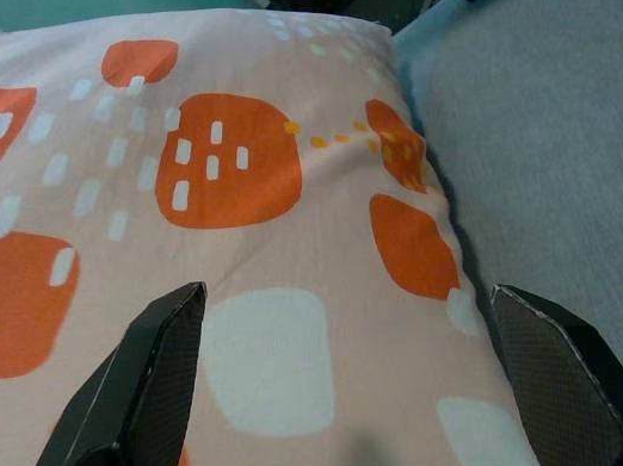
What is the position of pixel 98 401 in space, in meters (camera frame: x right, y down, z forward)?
(-0.032, 0.025, 0.071)

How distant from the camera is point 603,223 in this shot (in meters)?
0.27

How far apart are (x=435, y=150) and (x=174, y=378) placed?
1.105 ft

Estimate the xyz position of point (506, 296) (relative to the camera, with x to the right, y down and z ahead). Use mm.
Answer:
(45, 15, 110)

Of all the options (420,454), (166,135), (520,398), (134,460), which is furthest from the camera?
(166,135)

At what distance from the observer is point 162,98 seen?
259 millimetres

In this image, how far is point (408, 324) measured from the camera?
0.700ft

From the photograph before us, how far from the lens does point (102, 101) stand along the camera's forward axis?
0.807 ft

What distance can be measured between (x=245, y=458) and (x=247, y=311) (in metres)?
0.06

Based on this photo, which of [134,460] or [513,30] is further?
[513,30]

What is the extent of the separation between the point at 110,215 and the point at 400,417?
0.481 feet

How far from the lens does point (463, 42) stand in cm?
44.6

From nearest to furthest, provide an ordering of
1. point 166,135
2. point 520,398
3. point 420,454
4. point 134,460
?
point 134,460 < point 520,398 < point 420,454 < point 166,135

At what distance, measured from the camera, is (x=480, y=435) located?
0.605 feet

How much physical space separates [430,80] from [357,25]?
0.09 meters

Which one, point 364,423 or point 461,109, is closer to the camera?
point 364,423

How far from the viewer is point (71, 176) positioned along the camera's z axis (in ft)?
0.70

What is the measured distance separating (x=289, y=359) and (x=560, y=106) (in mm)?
266

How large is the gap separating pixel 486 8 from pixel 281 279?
37.5 cm

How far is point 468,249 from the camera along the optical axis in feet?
1.03

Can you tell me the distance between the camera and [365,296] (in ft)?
0.71

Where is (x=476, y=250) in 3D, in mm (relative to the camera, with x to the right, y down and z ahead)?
(107, 11, 310)
